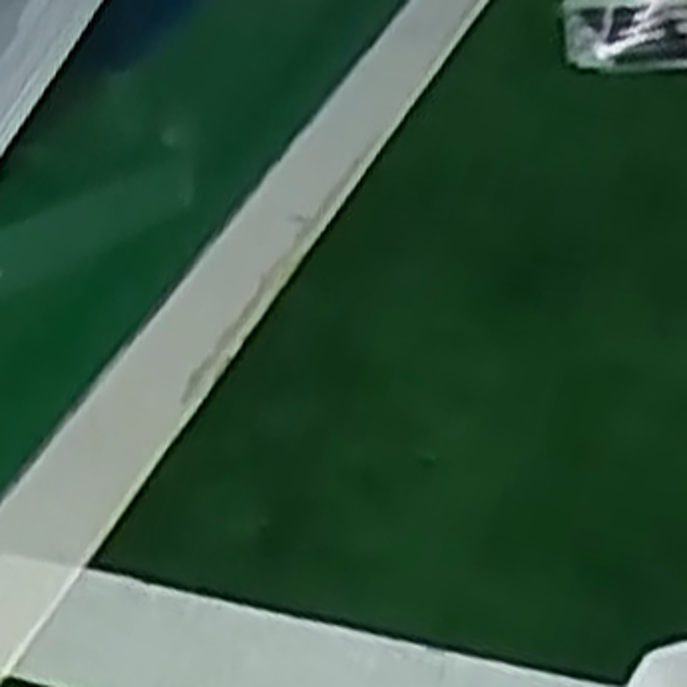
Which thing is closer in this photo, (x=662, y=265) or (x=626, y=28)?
(x=662, y=265)

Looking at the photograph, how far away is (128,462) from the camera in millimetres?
516

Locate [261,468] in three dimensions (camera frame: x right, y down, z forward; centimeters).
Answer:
(-2.7, 4.1, 51.2)

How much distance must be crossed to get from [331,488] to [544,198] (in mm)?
273

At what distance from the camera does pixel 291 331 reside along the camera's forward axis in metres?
0.615

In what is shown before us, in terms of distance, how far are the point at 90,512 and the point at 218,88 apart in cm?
64.8

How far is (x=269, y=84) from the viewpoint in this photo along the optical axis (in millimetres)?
1086

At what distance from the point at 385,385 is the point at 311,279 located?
9.6 cm

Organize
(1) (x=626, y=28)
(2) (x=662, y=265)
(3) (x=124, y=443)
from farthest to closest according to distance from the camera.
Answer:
(1) (x=626, y=28), (2) (x=662, y=265), (3) (x=124, y=443)

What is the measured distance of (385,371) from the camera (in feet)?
1.940

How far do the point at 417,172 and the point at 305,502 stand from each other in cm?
31.1

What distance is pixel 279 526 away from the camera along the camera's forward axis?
1.594 feet

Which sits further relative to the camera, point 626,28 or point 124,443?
point 626,28

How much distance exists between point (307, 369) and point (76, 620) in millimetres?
169

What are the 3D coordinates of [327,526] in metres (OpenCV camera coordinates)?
(-0.005, 0.057, 0.485)

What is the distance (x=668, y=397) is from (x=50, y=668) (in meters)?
0.238

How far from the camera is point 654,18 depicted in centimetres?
85.5

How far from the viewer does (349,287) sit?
66.2 cm

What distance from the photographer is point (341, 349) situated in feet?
1.987

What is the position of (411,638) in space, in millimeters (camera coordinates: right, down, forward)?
(20, 85, 446)

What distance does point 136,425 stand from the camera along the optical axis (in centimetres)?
53.5

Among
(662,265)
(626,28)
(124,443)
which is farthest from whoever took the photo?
(626,28)
